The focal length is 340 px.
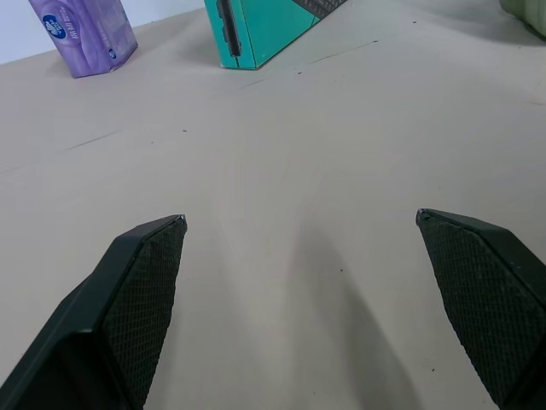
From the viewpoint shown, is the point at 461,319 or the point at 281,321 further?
the point at 281,321

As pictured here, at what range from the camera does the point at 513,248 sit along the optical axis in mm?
69

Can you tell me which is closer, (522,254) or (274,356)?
(522,254)

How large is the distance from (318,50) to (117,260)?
34.6 cm

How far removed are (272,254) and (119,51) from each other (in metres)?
0.401

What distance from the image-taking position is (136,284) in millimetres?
67

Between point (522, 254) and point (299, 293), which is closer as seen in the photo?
point (522, 254)

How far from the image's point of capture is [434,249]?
0.093m

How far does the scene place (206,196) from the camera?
19.7 cm

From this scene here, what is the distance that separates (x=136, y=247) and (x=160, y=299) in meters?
0.015

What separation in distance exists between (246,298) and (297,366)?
0.035 m

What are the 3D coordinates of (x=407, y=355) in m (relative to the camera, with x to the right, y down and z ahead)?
(0.046, 0.052, 0.114)

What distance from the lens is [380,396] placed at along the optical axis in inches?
4.20

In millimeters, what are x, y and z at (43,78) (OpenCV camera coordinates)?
(-313, -171, 452)

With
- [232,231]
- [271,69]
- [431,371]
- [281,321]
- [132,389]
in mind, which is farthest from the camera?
[271,69]

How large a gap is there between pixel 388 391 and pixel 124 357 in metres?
0.085

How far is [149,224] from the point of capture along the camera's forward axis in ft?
0.291

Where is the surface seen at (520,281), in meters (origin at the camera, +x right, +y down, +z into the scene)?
(0.045, 0.014, 0.061)

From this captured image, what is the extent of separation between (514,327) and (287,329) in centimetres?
8.2

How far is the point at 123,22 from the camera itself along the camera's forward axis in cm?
44.4

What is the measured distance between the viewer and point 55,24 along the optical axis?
1.260 feet

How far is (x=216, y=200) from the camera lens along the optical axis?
19.2cm

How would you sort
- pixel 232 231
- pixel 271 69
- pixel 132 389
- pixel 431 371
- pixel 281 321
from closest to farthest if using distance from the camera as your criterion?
1. pixel 132 389
2. pixel 431 371
3. pixel 281 321
4. pixel 232 231
5. pixel 271 69
